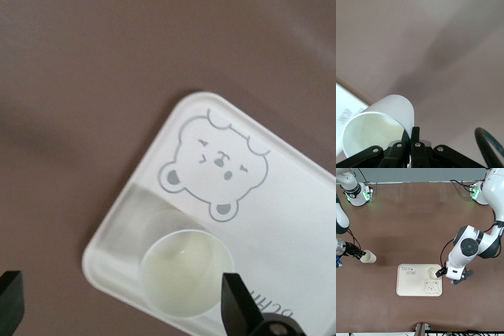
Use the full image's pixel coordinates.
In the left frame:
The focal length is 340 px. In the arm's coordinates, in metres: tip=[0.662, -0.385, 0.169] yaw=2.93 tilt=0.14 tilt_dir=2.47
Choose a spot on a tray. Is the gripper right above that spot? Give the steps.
Tray: at (332, 212)
Where the gripper would land: (110, 201)
Gap right in the picture ≈ 0.241 m
Gap up in the picture ≈ -0.027 m
Picture right, in the arm's axes = (cos(yaw), sin(yaw)) = (cos(2.93), sin(2.93)) = (-0.978, 0.210)
Picture up, in the arm's axes = (-sin(yaw), cos(yaw)) = (-0.210, -0.978)
Move = gap right × picture right + gap up × picture up = 0.241 × (-0.978, 0.210) + (-0.027) × (-0.210, -0.978) = (-0.230, 0.077) m
Target = tip + move = (0.662, -0.385) + (-0.230, 0.077) = (0.432, -0.308) m
Distance to move = √((-0.230)² + 0.077²) = 0.243 m
Lined up (within 0.02 m)? 0.243 ≥ 0.02, so no
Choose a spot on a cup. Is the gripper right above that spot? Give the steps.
Cup: at (187, 271)
Where the gripper would land: (110, 201)
Gap right in the picture ≈ 0.074 m
Gap up in the picture ≈ -0.073 m
Picture right, in the arm's axes = (cos(yaw), sin(yaw)) = (cos(2.93), sin(2.93)) = (-0.978, 0.210)
Picture up, in the arm's axes = (-sin(yaw), cos(yaw)) = (-0.210, -0.978)
Move = gap right × picture right + gap up × picture up = 0.074 × (-0.978, 0.210) + (-0.073) × (-0.210, -0.978) = (-0.057, 0.087) m
Target = tip + move = (0.662, -0.385) + (-0.057, 0.087) = (0.605, -0.298) m
Distance to move = √((-0.057)² + 0.087²) = 0.104 m
Lined up (within 0.02 m)? 0.104 ≥ 0.02, so no
